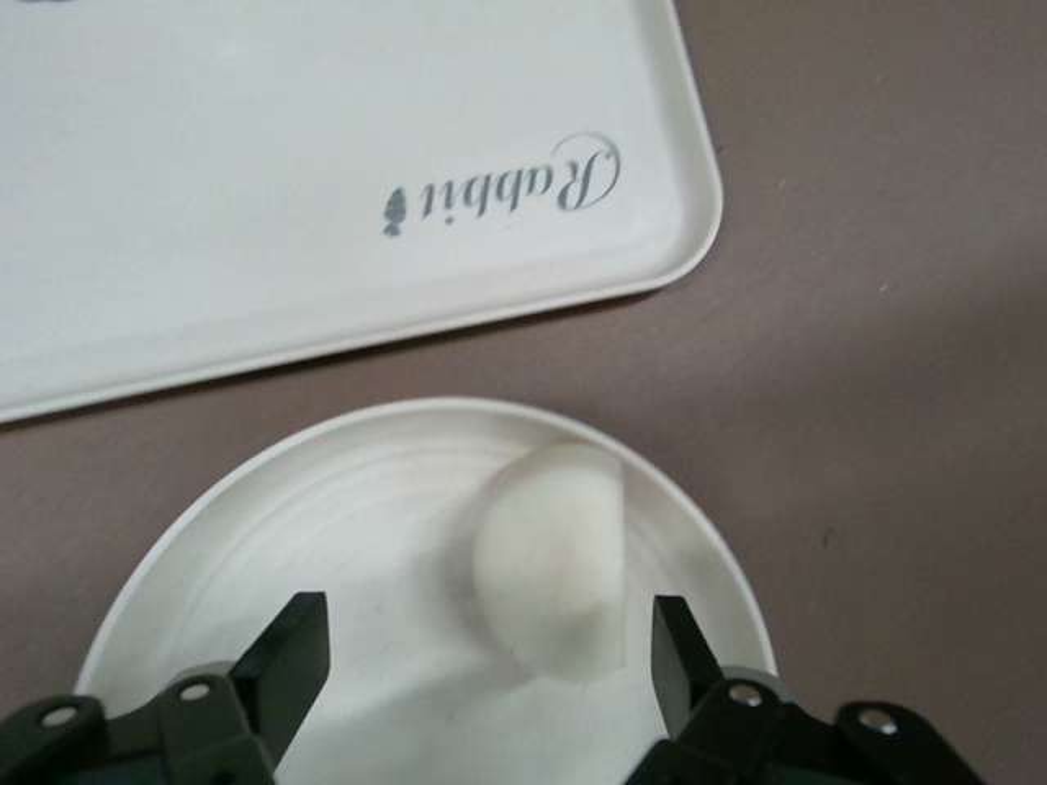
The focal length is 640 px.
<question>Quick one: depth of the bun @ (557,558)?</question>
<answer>about 17.8 cm</answer>
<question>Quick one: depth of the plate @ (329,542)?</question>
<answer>about 19.3 cm</answer>
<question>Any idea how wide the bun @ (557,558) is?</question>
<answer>about 4.7 cm</answer>
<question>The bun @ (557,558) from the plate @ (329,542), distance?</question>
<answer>about 7.1 cm</answer>
